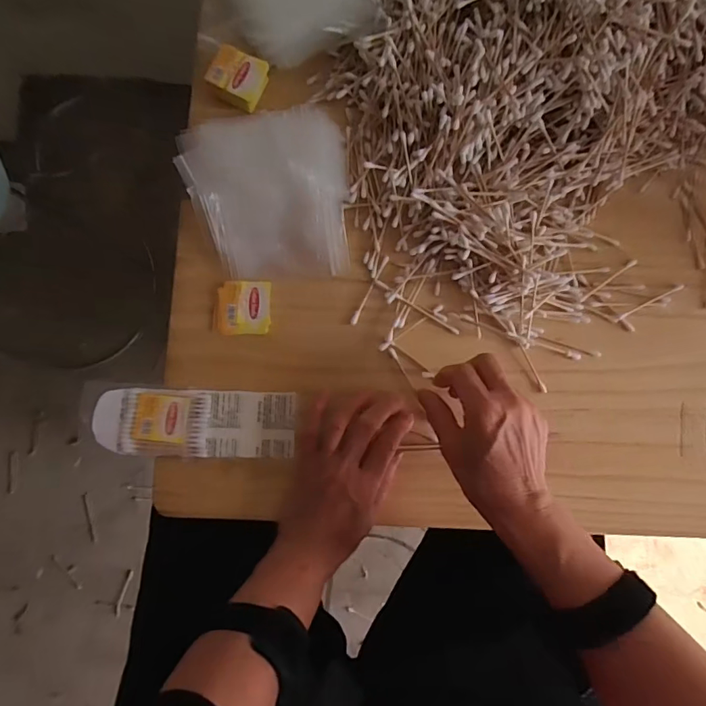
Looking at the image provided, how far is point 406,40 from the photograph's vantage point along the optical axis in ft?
1.380

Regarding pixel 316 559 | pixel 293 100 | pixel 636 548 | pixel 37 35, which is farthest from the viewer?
pixel 37 35

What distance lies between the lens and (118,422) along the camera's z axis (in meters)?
0.414

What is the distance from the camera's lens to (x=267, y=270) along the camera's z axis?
0.433m

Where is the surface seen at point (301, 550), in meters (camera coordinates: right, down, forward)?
(-0.039, 0.151, 0.365)

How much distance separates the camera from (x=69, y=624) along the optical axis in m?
0.843

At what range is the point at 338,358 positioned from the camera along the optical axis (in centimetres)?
42.7

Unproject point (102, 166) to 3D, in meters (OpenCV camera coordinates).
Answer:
(-0.481, -0.359, 0.919)

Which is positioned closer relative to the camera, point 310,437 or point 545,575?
point 545,575

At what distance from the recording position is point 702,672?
0.257 m

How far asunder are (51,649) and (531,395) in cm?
93.9

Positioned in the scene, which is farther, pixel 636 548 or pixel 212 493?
pixel 636 548

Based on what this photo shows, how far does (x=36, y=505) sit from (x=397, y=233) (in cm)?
85.0

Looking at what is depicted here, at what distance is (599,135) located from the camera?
42.8 cm

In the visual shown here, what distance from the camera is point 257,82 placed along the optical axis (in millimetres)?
448

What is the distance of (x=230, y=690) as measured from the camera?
256mm

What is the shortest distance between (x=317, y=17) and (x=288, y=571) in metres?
0.460

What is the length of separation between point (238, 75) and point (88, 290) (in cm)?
64.9

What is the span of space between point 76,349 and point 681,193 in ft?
3.129

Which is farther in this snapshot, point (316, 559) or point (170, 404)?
point (170, 404)

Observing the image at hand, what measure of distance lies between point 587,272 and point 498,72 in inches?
7.43

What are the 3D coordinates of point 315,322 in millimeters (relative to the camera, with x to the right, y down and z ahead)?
(-34, -27, 429)

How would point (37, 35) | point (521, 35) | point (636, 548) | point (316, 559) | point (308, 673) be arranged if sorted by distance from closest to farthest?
point (308, 673)
point (316, 559)
point (521, 35)
point (636, 548)
point (37, 35)
